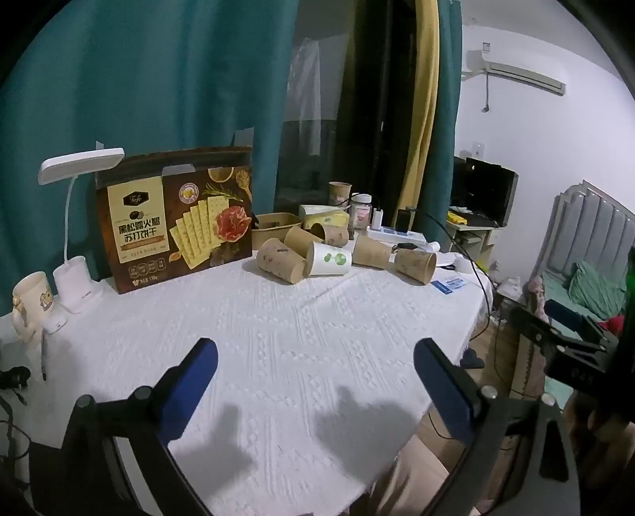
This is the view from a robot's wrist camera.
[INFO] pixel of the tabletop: column 317, row 317
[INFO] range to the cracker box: 41cm
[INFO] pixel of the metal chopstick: not visible
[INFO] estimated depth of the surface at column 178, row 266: 45cm
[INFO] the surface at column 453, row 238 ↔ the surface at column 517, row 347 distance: 103cm
